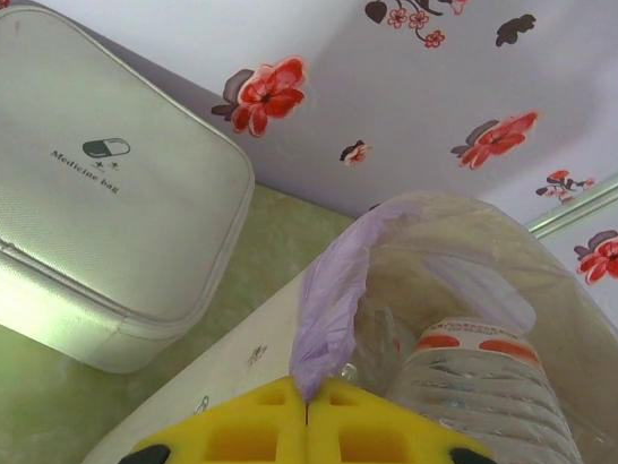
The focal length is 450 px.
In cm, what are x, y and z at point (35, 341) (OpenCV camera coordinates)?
(-20.8, 8.3, 33.3)

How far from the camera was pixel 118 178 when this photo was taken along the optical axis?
344 millimetres

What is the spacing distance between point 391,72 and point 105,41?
297 mm

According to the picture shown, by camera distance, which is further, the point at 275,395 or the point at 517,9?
the point at 517,9

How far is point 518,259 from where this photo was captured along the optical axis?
241 millimetres

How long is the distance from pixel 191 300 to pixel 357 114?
1.058 ft

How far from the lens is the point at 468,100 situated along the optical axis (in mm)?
555

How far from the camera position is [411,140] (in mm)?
598

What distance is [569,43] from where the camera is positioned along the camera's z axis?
1.662ft

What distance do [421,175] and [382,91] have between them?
18.6 centimetres

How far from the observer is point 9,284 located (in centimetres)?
28.0

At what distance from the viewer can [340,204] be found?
0.692 meters

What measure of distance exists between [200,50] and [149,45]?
48 millimetres

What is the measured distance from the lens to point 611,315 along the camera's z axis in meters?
0.724

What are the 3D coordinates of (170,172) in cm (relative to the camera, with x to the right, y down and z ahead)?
(-12.0, -5.1, 38.2)

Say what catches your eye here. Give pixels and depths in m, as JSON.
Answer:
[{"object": "pinkish liner bag", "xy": [331, 297], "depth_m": 0.111}, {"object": "white zipped pouch", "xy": [87, 178], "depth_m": 0.327}]

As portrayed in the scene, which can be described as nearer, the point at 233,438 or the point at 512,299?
the point at 233,438

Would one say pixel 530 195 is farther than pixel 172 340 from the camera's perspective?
Yes
